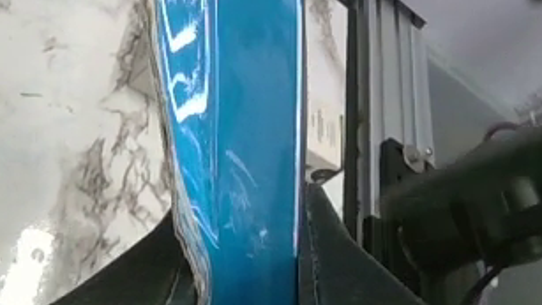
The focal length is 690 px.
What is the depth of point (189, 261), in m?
0.09
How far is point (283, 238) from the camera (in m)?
0.10
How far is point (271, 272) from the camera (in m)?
0.10
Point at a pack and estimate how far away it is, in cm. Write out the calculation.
Location: (249, 170)
Edge pixels: (173, 202), (300, 186)
Size in pixels = sqrt((300 - 173)^2 + (202 - 186)^2) = 128 px
Physical size: about 1.8 cm
Distance = focal length * physical size / size in pixels = 690 * 1.8 / 128 = 9.7 cm
